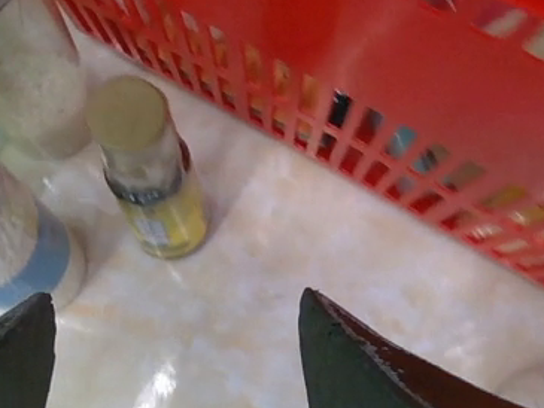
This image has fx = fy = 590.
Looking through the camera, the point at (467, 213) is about 30.0 cm away.
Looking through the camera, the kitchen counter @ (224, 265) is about 33.6 cm away.
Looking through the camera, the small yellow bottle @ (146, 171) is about 21.1 cm away.
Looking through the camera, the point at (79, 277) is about 31.5 cm away.
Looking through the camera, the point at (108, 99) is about 19.6 cm away.
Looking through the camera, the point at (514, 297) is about 34.2 cm away.
